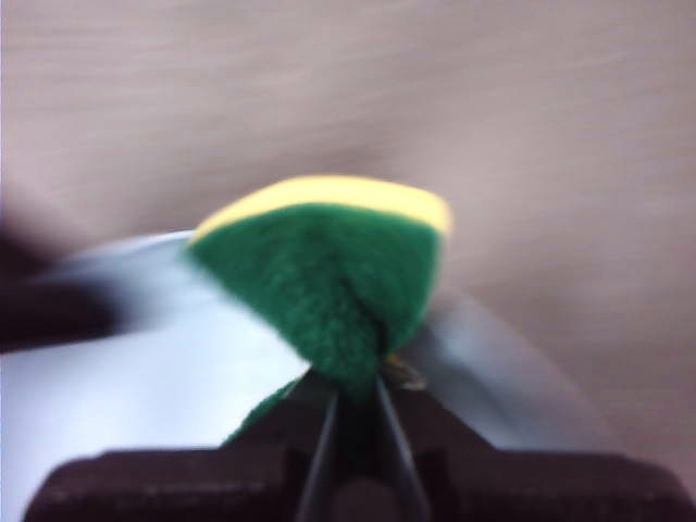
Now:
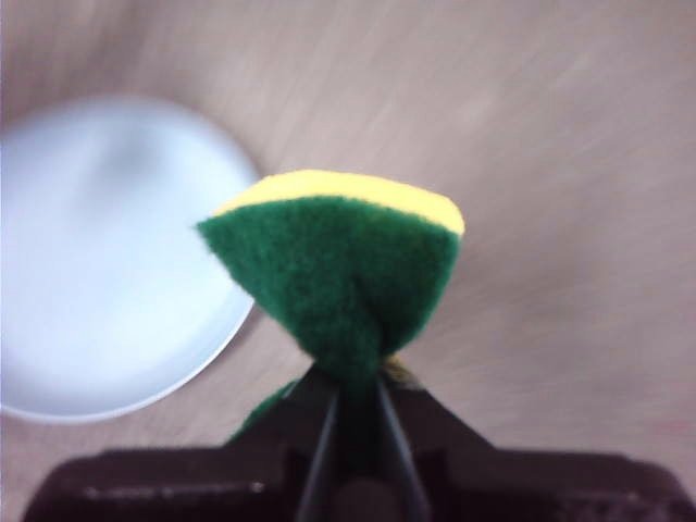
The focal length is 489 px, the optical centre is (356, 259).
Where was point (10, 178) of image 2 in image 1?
hidden
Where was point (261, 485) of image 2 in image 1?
on the gripper
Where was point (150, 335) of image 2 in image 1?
hidden
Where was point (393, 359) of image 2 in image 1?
on the gripper
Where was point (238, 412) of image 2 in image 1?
hidden
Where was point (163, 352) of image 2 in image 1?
hidden
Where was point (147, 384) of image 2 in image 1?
hidden
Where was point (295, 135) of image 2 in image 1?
[483, 209]
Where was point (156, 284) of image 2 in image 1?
hidden
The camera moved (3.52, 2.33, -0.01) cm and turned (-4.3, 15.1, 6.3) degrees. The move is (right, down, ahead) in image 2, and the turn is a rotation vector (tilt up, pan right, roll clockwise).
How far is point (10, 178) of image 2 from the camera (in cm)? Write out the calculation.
Same point in image 1: hidden, so can't triangulate
Estimated depth ~ 31.9 cm
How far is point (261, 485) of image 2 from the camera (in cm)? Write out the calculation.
Same point in image 1: it moves with the camera, so can't triangulate
Estimated depth ~ 5.3 cm
